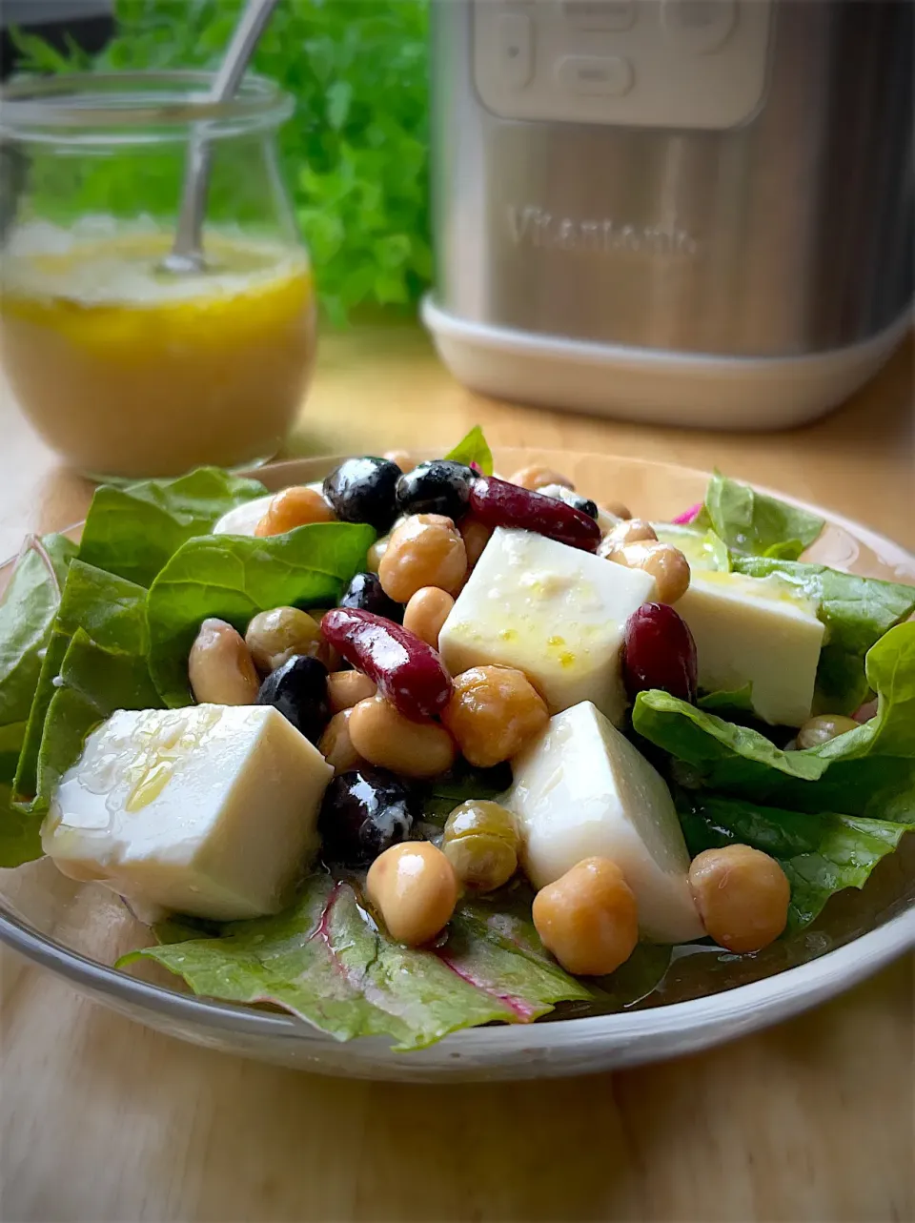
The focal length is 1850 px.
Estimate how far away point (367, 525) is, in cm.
25.3
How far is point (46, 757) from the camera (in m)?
0.220
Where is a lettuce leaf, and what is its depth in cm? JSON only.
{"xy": [371, 970], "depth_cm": 19.9}
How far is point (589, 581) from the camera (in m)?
0.234
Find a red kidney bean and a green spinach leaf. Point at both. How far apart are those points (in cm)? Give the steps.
Red kidney bean: at (532, 513), depth ≈ 24.1 cm
Green spinach leaf: at (104, 626), depth ≈ 24.0 cm
Difference across the image ≈ 5.7 cm
Depth difference = 24.1 - 24.0 = 0.1 cm
Distance = √(difference across the image² + depth difference²) = √(5.7² + 0.1²) = 5.7 cm
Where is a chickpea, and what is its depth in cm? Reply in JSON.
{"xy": [588, 917], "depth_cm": 19.8}
